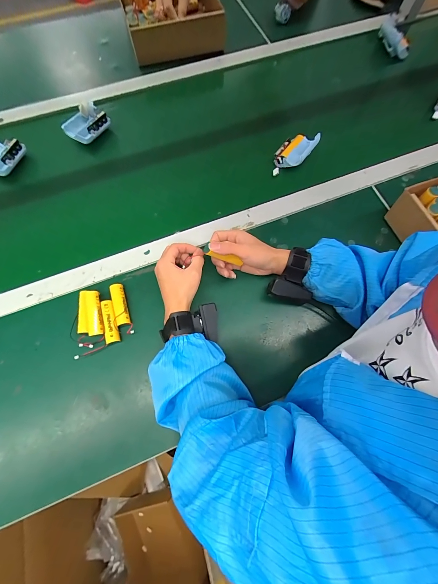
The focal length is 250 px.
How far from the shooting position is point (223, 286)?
434 mm

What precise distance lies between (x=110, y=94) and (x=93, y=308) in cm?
53.4

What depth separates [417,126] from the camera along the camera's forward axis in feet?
1.99

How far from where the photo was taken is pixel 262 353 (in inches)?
16.73

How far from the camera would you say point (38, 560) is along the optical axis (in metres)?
0.75

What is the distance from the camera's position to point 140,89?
1.991 ft

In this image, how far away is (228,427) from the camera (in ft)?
1.00

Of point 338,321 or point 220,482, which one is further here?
point 338,321

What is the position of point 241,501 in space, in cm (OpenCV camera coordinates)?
(1.9, 17.9, 21.3)

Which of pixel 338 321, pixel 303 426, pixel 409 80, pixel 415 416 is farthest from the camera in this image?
pixel 409 80

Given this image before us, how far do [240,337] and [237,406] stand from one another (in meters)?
0.12

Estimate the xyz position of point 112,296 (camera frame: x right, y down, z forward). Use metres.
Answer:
(-0.180, 0.008, 0.423)

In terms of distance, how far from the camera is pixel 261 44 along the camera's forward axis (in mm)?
642

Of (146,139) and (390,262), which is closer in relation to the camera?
(390,262)

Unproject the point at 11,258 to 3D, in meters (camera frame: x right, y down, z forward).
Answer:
(-0.400, -0.064, 0.483)

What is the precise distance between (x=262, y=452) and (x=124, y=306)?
0.30 m

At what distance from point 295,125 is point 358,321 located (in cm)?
49.8

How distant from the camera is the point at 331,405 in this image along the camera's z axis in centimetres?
21.1

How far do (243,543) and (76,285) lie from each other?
0.42 m

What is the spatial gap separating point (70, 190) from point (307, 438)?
22.55 inches

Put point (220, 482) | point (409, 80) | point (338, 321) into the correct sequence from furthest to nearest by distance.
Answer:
point (409, 80)
point (338, 321)
point (220, 482)

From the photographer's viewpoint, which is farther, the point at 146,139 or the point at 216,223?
the point at 146,139

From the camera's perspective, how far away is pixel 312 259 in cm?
40.2
